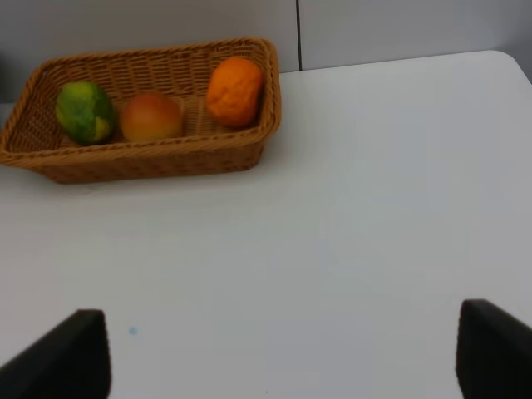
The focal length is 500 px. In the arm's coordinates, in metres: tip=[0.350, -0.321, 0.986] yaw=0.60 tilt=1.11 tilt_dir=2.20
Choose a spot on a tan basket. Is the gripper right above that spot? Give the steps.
Tan basket: pixel (150, 159)
Spot straight below the gripper: below the image
Gap right in the image ≈ -0.135 m
Gap up in the image ≈ 0.316 m
Image right, in the arm's axes = (cos(yaw), sin(yaw)) = (cos(0.60), sin(0.60)) = (0.825, 0.565)
Image up, in the arm's axes = (-sin(yaw), cos(yaw)) = (-0.565, 0.825)
Move = gap right × image right + gap up × image up = -0.135 × (0.825, 0.565) + 0.316 × (-0.565, 0.825) = (-0.290, 0.184) m
New position = tip + move = (0.350, -0.321) + (-0.290, 0.184) = (0.060, -0.137) m
Distance to move = √((-0.290)² + 0.184²) = 0.343 m
Lined up (within 0.02 m)? 0.343 ≥ 0.02, so no
